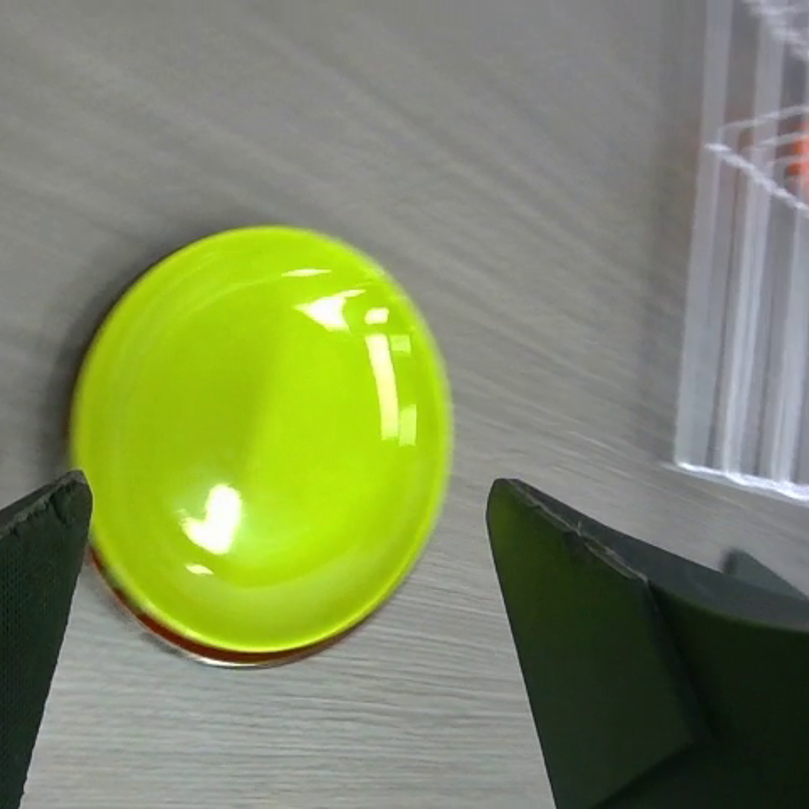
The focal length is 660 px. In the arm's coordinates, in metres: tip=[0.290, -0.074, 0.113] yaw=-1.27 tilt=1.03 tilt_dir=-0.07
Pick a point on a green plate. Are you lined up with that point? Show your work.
Green plate: at (262, 437)
Spot straight below the gripper: (160, 471)
Offset right in the image ≈ 0.040 m
Offset up in the image ≈ 0.012 m
Image right, in the arm's axes = (cos(yaw), sin(yaw)) = (cos(-1.27), sin(-1.27)) = (0.296, -0.955)
Image up, in the arm's axes = (-sin(yaw), cos(yaw)) = (0.955, 0.296)
Move = offset right · image right + offset up · image up = 0.040 · (0.296, -0.955) + 0.012 · (0.955, 0.296) = (0.023, -0.035) m
New position = tip + move = (0.290, -0.074) + (0.023, -0.035) = (0.313, -0.109) m
Distance to move = √(0.023² + (-0.035)²) = 0.042 m
Lined up (within 0.02 m)? 0.042 ≥ 0.02, so no
